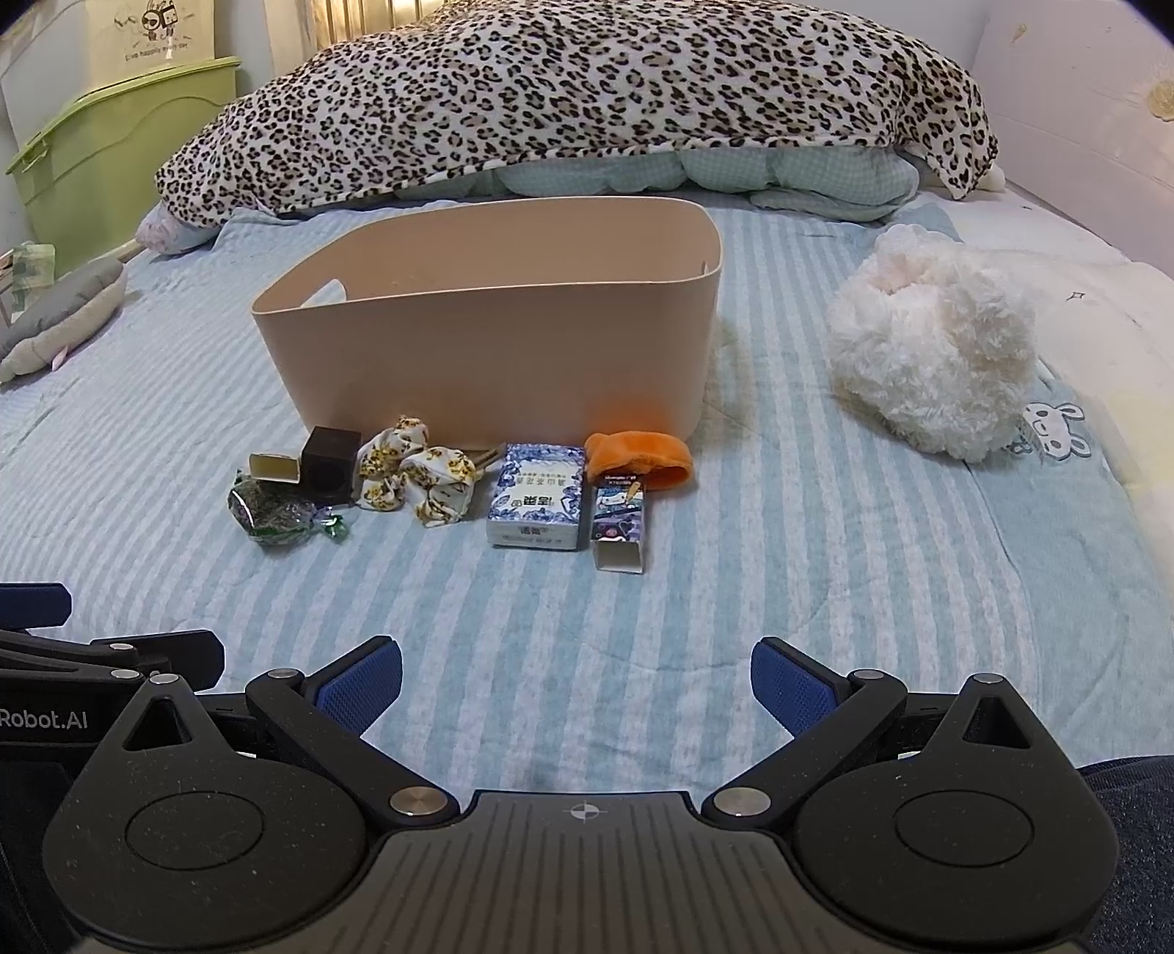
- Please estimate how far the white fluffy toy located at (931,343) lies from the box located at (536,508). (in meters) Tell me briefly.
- Somewhere around 0.279 m.
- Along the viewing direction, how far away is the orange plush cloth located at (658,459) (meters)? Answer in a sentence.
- It's 0.293 m away.
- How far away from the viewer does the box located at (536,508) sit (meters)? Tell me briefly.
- Looks like 0.284 m.
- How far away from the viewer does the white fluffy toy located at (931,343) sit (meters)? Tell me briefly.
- Close to 0.298 m.
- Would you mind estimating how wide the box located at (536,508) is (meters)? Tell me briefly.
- About 0.048 m, judging by the image.
